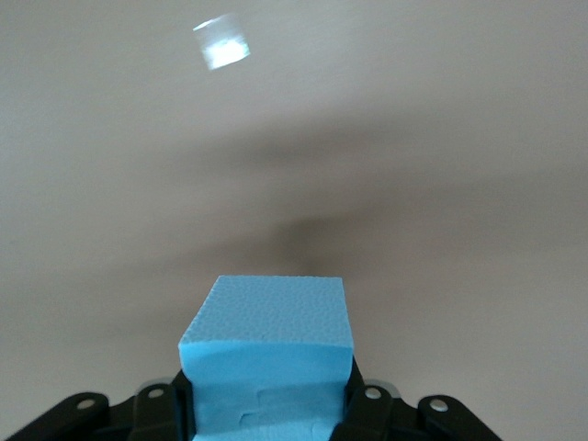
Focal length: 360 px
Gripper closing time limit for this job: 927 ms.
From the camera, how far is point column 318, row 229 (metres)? 0.291 m.
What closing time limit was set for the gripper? 927 ms
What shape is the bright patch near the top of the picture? It is roughly four-sided, like a slightly tilted rectangle.
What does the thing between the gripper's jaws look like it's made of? Some kind of foam
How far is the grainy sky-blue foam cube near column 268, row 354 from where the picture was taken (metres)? 0.118 m.
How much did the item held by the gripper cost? I can't tell its price from a photo.
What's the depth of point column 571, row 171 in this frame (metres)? 0.270 m.
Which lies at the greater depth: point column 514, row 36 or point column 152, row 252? Point column 152, row 252.
